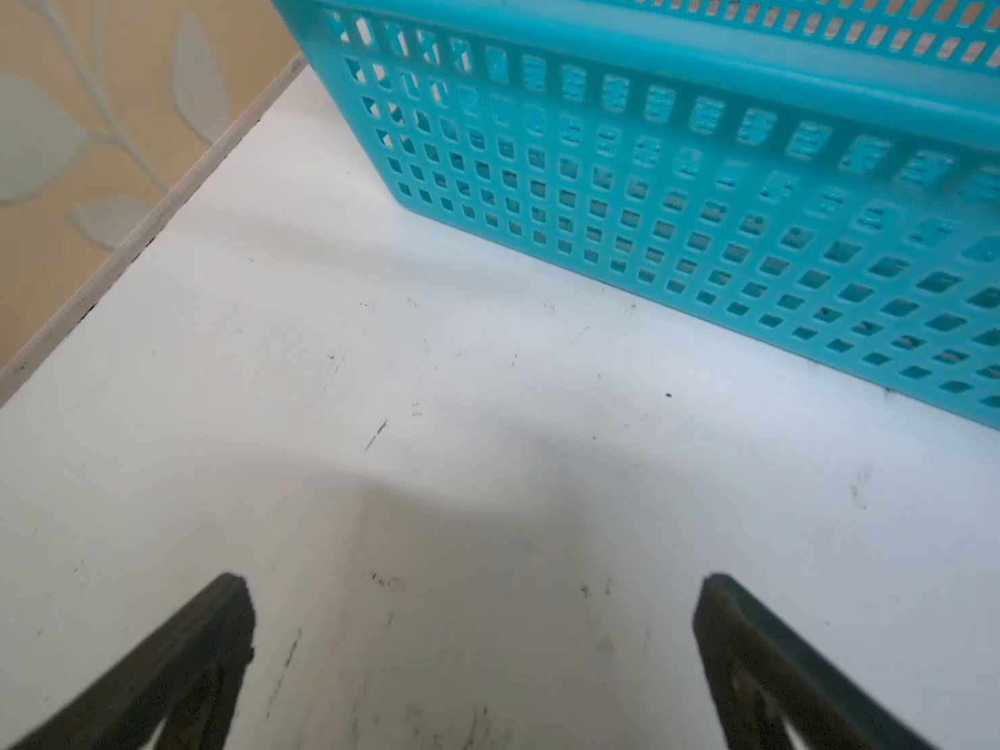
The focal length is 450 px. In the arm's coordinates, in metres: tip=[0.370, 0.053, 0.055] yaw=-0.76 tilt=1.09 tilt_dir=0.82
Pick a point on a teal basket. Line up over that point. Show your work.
Teal basket: at (809, 137)
Spot straight below the gripper: (476, 630)
Gap right in the image ~ 0.079 m
Gap up in the image ~ 0.082 m
Image right, in the arm's axes = (cos(yaw), sin(yaw)) = (cos(-0.76), sin(-0.76)) = (0.725, -0.689)
Image up, in the arm's axes = (-sin(yaw), cos(yaw)) = (0.689, 0.725)
Move = gap right * image right + gap up * image up = 0.079 * (0.725, -0.689) + 0.082 * (0.689, 0.725) = (0.114, 0.005) m
Target = tip + move = (0.370, 0.053) + (0.114, 0.005) = (0.484, 0.058) m
Distance to move = sqrt(0.114**2 + 0.005**2) = 0.114 m
Already lined up (within 0.02 m)? 0.114 >= 0.02, so no
